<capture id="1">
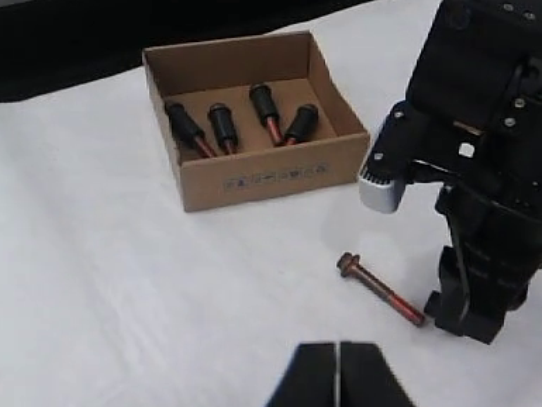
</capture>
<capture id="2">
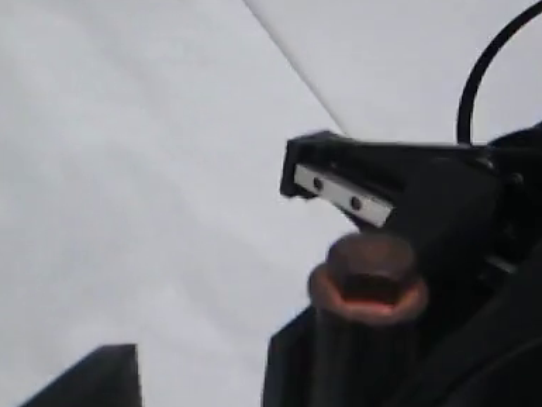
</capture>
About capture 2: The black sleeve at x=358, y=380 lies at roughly 5 inches from the camera.
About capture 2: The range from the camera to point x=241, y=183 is 26 inches.
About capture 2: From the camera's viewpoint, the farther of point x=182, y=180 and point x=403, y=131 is point x=403, y=131.
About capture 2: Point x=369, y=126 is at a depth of 32 inches.
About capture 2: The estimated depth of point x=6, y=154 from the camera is 20 inches.
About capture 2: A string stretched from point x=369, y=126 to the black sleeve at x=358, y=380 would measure 28 inches.
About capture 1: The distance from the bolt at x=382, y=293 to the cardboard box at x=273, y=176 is 5 inches.
